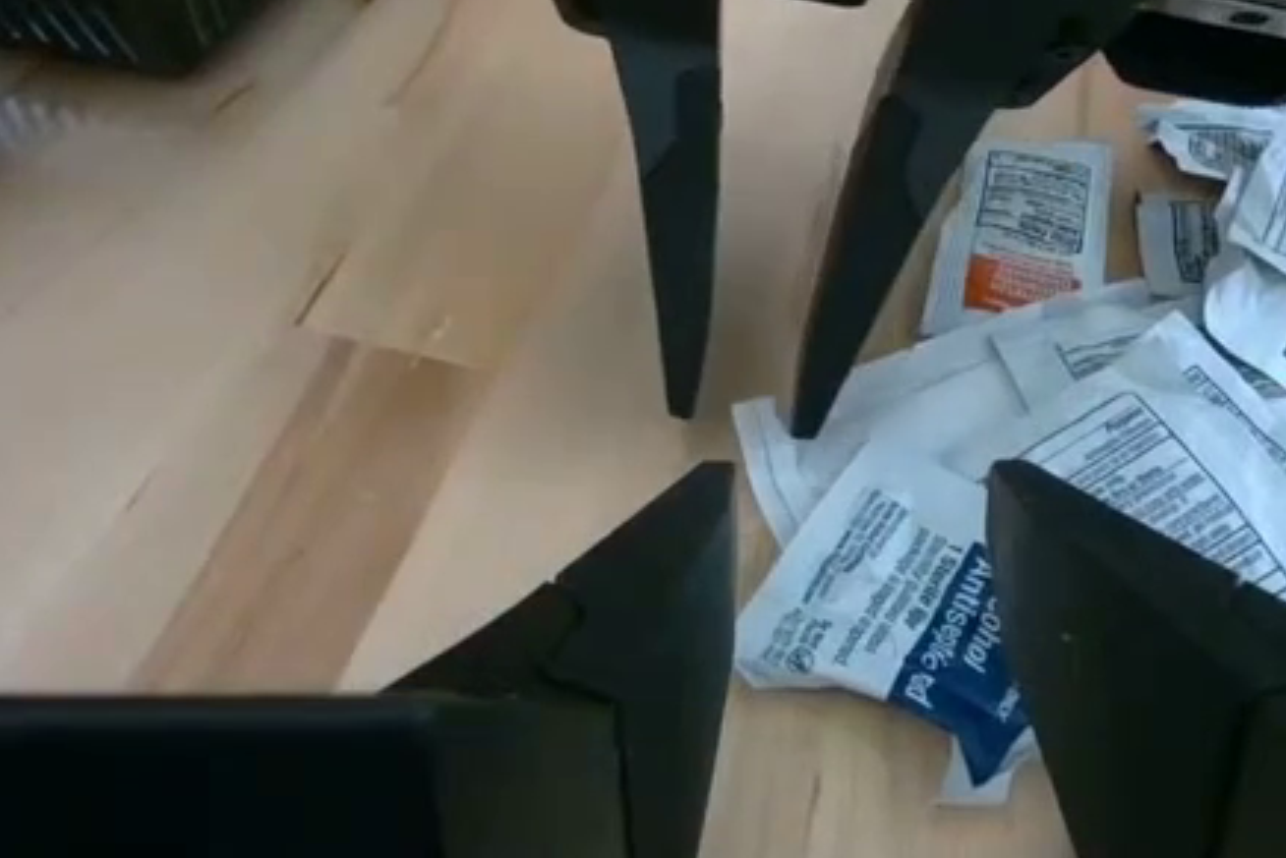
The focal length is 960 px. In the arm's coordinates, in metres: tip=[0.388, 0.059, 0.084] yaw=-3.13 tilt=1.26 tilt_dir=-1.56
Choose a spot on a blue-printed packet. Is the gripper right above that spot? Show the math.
Blue-printed packet: pixel (895, 617)
Going straight down, the gripper lands at: (852, 666)
Offset right in the image ≈ 0.006 m
Offset up in the image ≈ 0.007 m
Image right, in the arm's axes = (cos(yaw), sin(yaw)) = (cos(-3.13), sin(-3.13)) = (-1.000, -0.012)
Image up, in the arm's axes = (-sin(yaw), cos(yaw)) = (0.012, -1.000)
Move = offset right × image right + offset up × image up = 0.006 × (-1.000, -0.012) + 0.007 × (0.012, -1.000) = (-0.006, -0.007) m
New position = tip + move = (0.388, 0.059) + (-0.006, -0.007) = (0.382, 0.052) m
Distance to move = √((-0.006)² + (-0.007)²) = 0.009 m
Lined up (within 0.02 m)? 0.009 < 0.02, so yes
